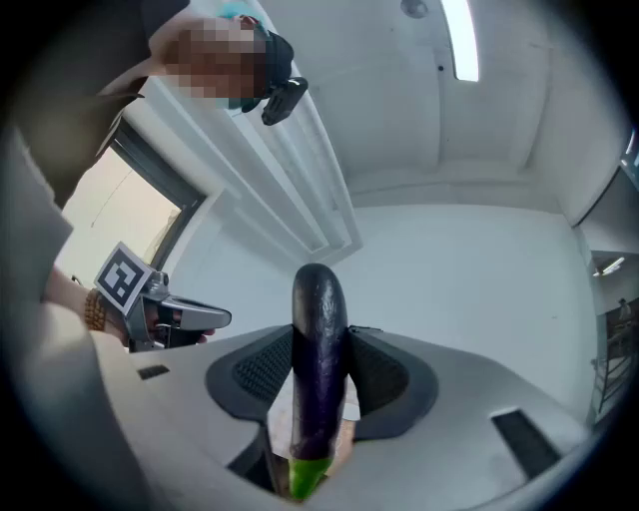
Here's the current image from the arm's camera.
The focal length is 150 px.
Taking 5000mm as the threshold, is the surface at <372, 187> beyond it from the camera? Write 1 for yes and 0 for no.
0
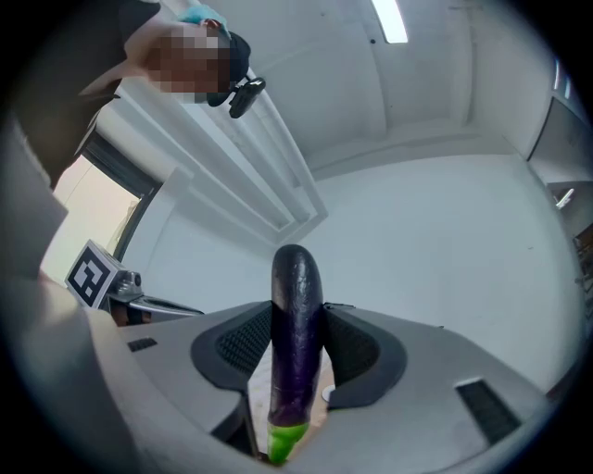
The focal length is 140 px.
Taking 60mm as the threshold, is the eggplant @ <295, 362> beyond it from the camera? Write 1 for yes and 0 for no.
1
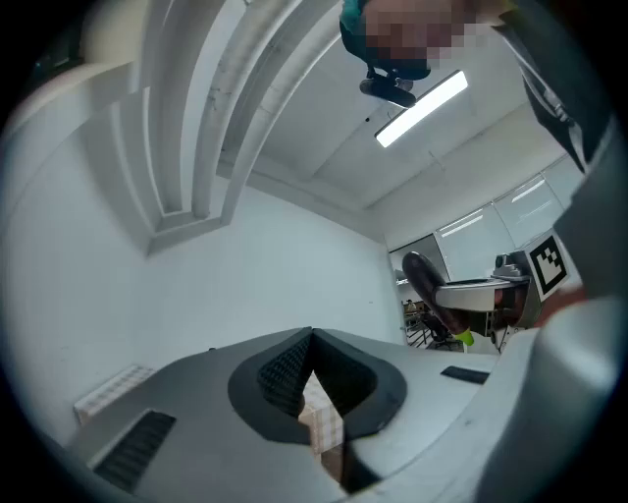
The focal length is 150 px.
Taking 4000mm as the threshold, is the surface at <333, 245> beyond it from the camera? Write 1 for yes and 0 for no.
0
